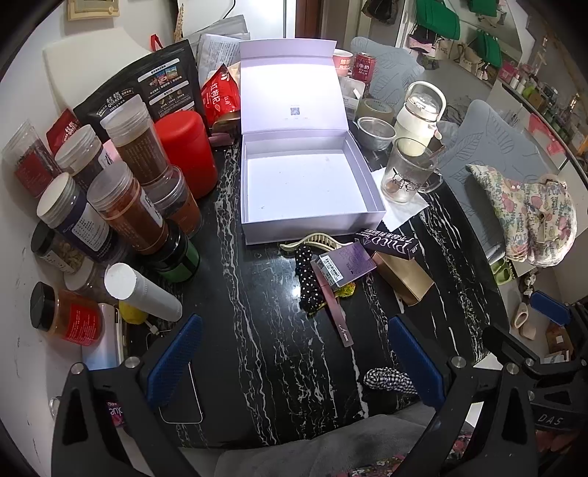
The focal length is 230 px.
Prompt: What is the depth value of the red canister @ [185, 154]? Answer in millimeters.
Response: 299 millimeters

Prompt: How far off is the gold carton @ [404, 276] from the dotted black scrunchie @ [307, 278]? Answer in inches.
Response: 5.6 inches

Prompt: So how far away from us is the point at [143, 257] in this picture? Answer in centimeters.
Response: 25.2 centimeters

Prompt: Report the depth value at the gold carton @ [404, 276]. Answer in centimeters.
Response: 29.5 centimeters

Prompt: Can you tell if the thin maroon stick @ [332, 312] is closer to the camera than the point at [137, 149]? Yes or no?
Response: no

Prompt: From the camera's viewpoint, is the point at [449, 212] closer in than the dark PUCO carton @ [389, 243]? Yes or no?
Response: no

